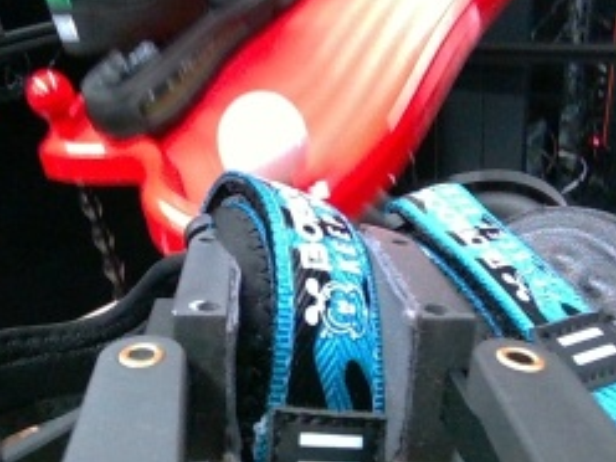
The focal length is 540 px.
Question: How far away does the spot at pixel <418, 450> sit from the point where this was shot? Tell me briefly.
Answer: About 8.2cm.

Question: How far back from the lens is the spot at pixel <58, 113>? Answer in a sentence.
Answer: It's 34.8cm away.

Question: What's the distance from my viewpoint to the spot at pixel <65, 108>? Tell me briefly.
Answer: Somewhere near 34.8cm.

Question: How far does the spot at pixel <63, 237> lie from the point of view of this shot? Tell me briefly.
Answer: Around 126.6cm.

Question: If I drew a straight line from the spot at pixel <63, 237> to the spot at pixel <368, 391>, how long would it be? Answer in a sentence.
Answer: I'd say 132.8cm.

